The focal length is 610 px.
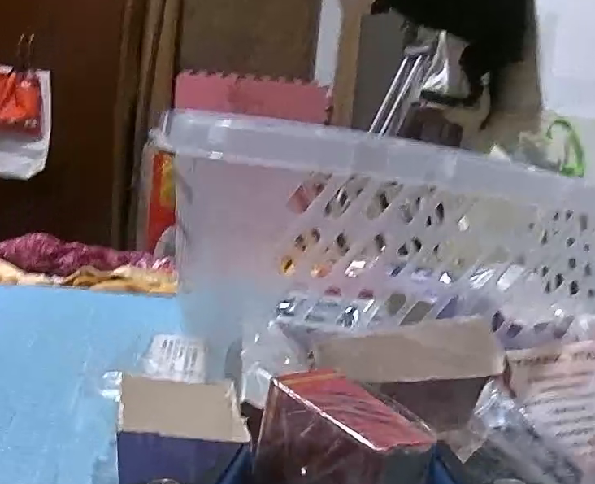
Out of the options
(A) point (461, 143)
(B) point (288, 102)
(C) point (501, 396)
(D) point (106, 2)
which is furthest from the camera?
(B) point (288, 102)

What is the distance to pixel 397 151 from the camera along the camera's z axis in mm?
245

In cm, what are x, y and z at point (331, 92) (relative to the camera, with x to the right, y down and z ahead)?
(15.9, -74.1, 293.6)

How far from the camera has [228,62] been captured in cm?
282.6

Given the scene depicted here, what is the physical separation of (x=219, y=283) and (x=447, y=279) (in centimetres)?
10.7

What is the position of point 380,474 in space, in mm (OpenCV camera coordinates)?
(18, 52, 129)

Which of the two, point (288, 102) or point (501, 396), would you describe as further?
point (288, 102)

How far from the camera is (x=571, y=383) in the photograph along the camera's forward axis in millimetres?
227

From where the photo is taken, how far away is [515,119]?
55.43 inches

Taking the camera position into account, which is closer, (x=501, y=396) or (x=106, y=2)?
(x=501, y=396)

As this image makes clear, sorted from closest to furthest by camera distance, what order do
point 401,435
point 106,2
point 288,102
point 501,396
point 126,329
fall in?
point 401,435
point 501,396
point 126,329
point 106,2
point 288,102

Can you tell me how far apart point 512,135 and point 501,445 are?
1376mm

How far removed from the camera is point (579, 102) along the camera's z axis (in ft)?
3.81

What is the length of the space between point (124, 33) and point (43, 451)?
7.649 feet

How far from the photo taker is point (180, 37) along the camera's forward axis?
2717mm

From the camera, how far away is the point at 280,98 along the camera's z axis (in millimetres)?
2822

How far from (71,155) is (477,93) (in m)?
1.60

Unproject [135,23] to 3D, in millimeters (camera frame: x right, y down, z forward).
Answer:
(-689, -936, 2405)

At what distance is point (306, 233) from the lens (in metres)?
0.26

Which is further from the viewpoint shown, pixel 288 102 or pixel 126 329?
pixel 288 102

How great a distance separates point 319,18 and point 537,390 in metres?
2.89

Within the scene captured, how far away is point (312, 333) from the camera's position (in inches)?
8.73

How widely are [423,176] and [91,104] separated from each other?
2271 mm
